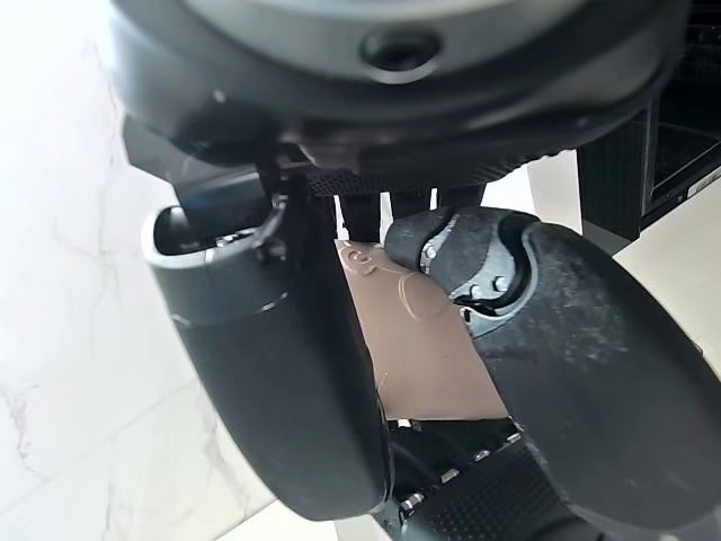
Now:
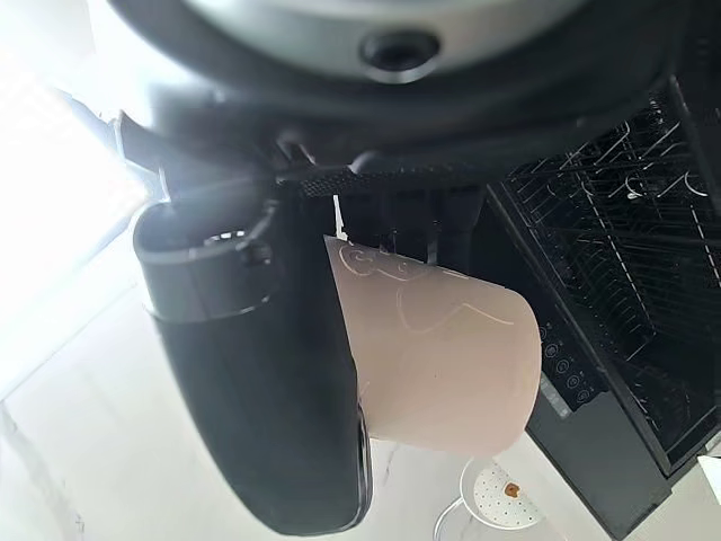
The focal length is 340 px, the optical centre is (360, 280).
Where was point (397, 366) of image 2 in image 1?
moved
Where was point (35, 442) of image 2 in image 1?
out of view
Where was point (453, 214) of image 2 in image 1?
moved
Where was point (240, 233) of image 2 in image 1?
moved
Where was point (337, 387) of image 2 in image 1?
on the gripper
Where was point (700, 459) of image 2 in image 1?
[695, 187]
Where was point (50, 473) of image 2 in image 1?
out of view
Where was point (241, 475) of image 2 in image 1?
on the gripper
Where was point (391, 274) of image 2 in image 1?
moved
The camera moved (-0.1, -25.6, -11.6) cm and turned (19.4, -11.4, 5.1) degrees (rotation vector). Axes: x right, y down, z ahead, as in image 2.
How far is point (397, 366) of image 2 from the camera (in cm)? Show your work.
Same point in image 1: it moved, so can't triangulate
Estimated depth ≈ 9.9 cm
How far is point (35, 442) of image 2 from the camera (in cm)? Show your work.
Same point in image 1: out of view, so can't triangulate
Estimated depth ≈ 74.8 cm
